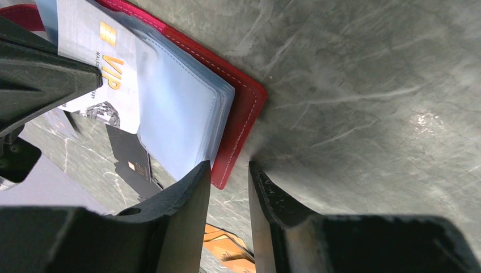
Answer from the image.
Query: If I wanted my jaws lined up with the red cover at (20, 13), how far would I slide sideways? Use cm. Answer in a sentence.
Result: The lateral move that lines the hand up with the red cover is 14.1 cm left.
